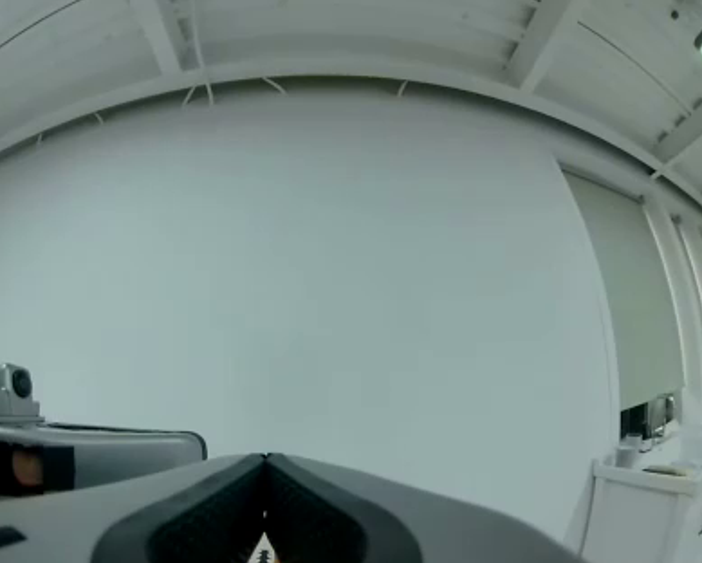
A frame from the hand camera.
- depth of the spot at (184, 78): 109.5 cm
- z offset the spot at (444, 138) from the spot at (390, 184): 19.3 cm
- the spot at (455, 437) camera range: 89.8 cm
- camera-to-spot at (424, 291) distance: 107.4 cm
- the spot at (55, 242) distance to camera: 82.9 cm
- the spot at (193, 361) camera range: 80.7 cm
